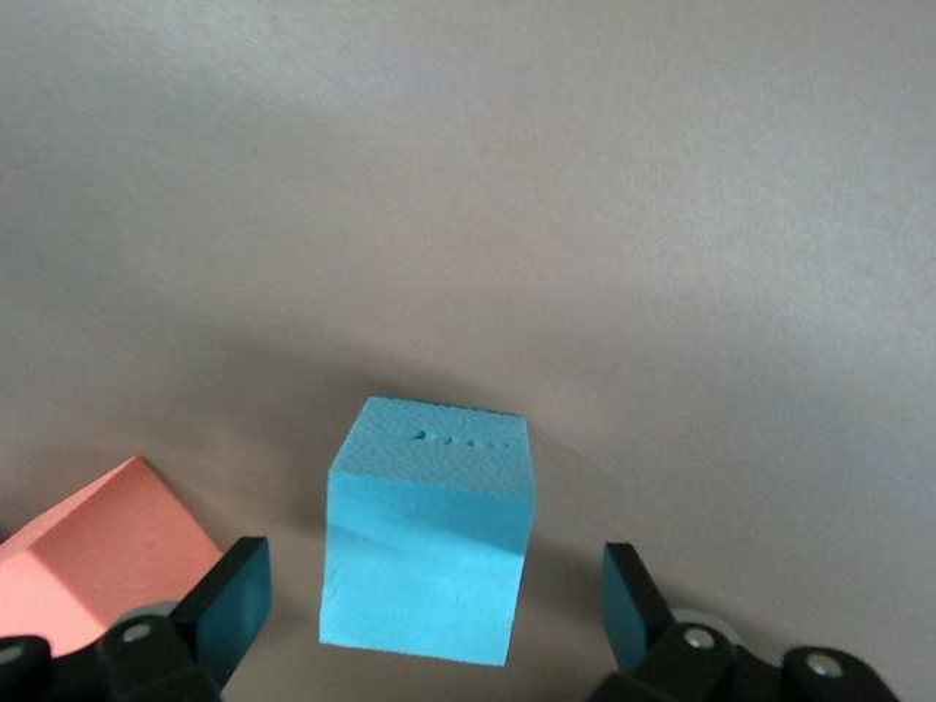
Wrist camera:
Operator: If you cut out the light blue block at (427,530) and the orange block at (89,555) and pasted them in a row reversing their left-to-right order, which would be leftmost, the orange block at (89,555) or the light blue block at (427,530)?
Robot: the light blue block
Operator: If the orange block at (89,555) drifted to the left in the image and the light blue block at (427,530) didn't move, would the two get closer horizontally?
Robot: no
